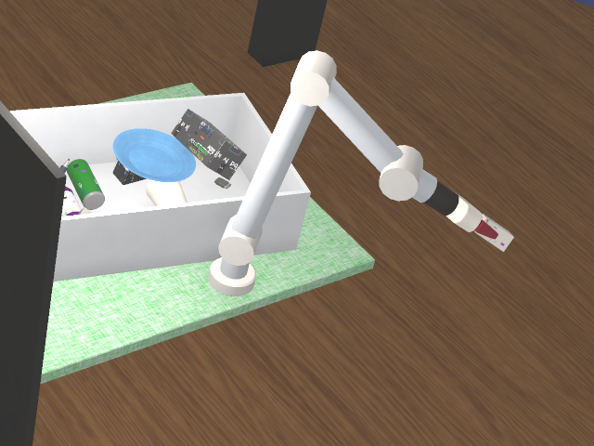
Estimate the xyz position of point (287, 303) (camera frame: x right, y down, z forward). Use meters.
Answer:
(-0.031, 0.254, 4.553)

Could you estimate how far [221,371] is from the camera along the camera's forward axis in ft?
13.957

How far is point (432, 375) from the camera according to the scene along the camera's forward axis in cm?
442.2

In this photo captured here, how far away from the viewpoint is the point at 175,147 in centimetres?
335.2

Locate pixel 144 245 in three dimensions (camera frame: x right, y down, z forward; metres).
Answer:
(-0.334, 0.050, 3.148)

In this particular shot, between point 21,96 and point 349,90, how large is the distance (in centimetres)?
128.0

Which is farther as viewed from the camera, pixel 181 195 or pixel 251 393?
pixel 251 393

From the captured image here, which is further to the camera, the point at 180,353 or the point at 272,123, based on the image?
the point at 272,123

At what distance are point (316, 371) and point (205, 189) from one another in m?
1.052

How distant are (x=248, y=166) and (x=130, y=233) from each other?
1.656 feet

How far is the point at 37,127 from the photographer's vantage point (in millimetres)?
3319

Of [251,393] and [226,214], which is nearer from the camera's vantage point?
[226,214]

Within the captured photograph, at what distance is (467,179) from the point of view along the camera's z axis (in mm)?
5299

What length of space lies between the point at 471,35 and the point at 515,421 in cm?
230.2

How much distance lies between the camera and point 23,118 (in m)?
3.285

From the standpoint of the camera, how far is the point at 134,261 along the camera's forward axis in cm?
316.6

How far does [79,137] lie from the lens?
11.109ft
